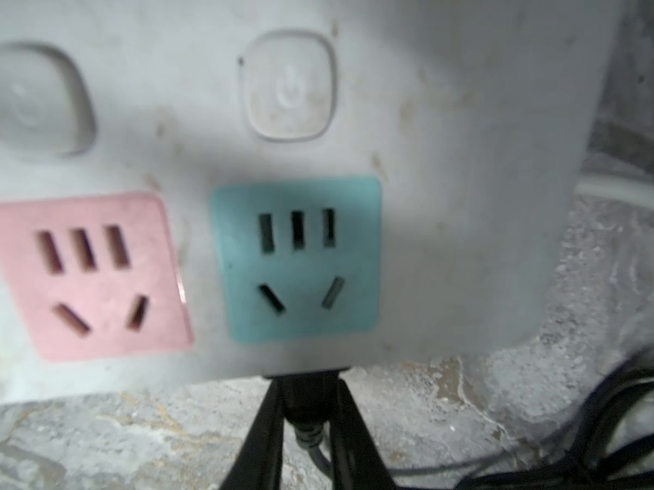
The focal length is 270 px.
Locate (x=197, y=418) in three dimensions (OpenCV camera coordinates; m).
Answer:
(-0.051, 0.063, 0.106)

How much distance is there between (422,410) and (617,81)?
12.7cm

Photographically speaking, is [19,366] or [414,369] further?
[414,369]

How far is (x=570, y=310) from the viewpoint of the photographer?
0.379ft

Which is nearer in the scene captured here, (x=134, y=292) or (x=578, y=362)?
(x=134, y=292)

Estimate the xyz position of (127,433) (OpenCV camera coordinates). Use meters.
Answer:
(-0.078, 0.068, 0.103)

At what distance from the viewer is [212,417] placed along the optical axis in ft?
0.349

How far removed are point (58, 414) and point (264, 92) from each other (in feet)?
0.428

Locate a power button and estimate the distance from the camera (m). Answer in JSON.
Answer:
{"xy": [286, 84], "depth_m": 0.050}

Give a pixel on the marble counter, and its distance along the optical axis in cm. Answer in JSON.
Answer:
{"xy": [99, 440], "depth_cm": 10.2}

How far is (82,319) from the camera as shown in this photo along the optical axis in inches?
2.22

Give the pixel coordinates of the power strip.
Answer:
[460,128]

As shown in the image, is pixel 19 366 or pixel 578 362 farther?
pixel 578 362

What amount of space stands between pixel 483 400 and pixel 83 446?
165 millimetres

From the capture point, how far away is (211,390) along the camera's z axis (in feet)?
0.335

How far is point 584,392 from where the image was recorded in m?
0.132

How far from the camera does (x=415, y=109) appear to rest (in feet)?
0.187

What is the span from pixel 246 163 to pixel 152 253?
0.084 ft

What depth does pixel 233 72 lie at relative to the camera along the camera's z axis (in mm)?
48

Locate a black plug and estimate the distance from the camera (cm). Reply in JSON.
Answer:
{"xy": [306, 402], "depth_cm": 7.9}

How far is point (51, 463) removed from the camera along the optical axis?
10.2 centimetres
